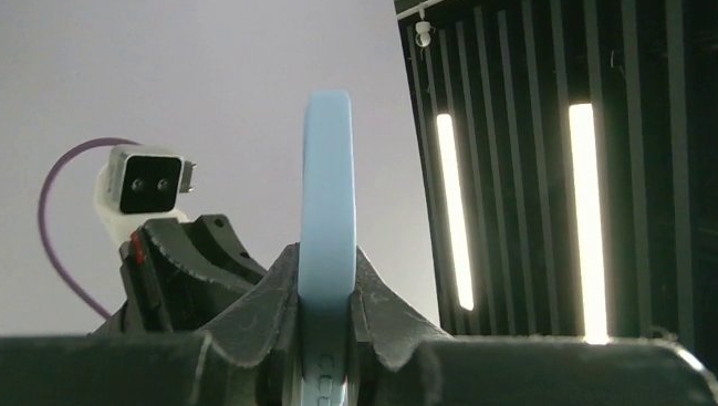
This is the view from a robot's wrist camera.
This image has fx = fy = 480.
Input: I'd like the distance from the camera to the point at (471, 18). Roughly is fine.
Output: 2.42 m
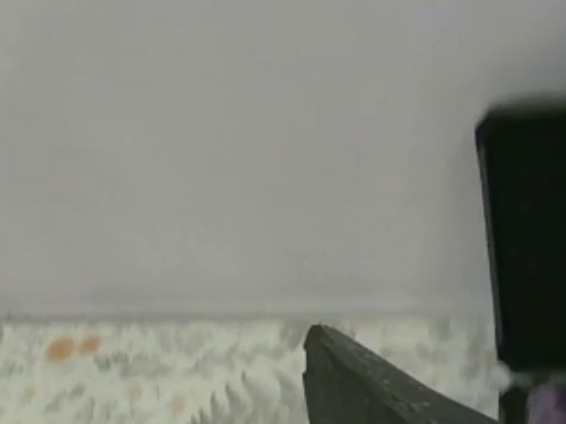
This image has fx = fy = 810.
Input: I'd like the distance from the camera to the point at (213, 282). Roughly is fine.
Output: 0.87 m
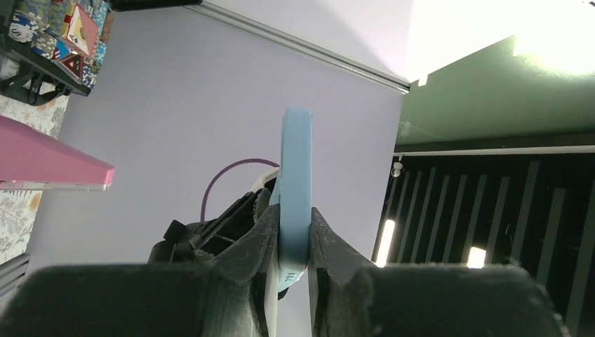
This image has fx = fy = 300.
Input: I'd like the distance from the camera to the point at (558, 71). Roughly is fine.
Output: 1.16 m
